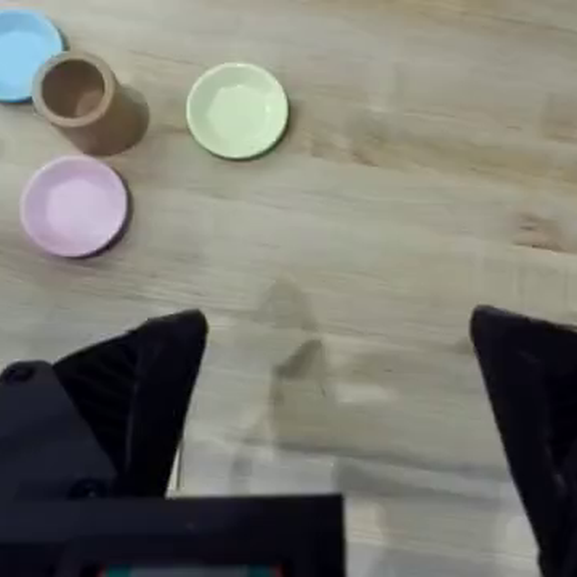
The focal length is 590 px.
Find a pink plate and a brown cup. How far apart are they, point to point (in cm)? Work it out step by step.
Pink plate: pixel (76, 193), depth ≈ 45.2 cm
Brown cup: pixel (64, 104), depth ≈ 43.8 cm
Gap in the image plane ≈ 6.4 cm
Depth gap = 45.2 - 43.8 = 1.4 cm
Distance = √(gap in the image plane² + depth gap²) = √(6.4² + 1.4²) = 6.6 cm
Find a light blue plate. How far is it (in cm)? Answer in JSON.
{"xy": [15, 40], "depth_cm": 47.1}
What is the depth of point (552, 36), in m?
0.490
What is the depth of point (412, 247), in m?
0.458
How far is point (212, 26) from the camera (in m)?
0.482
